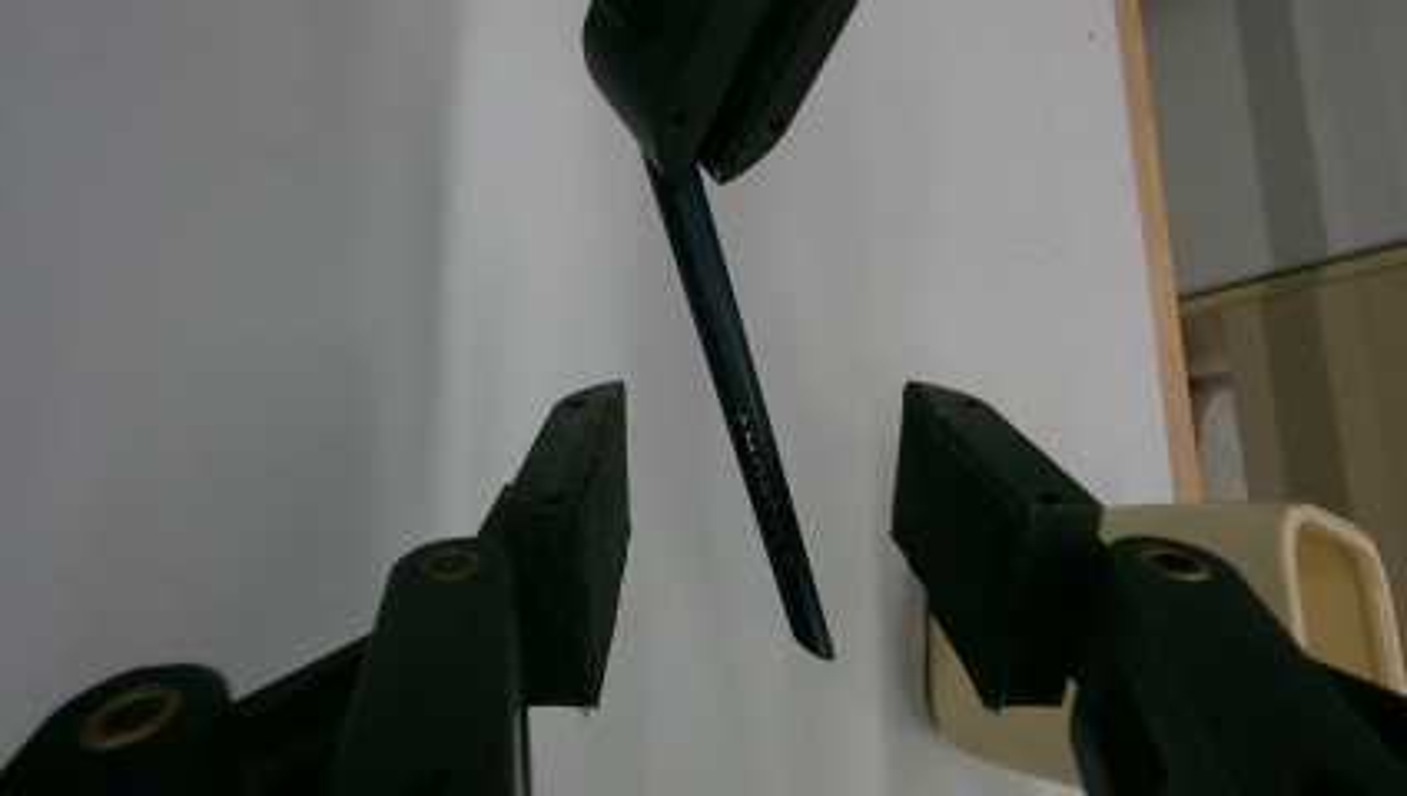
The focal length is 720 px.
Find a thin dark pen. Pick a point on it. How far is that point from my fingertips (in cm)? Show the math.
Where the fingertips would meet: pixel (759, 439), depth ≈ 11.2 cm
Thin dark pen: pixel (681, 197), depth ≈ 10.9 cm
Forward = object depth - fingertip depth = 10.9 - 11.2 = -0.3 cm
Right of the fingertips ≈ -1.2 cm
Down from the fingertips ≈ -3.7 cm
Total distance = √(forward² + right² + down²) = √((-0.3)² + (-1.2)² + (-3.7)²) = 3.9 cm
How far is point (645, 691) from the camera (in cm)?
18.7
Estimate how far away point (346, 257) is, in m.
0.162
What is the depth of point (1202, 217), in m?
1.326
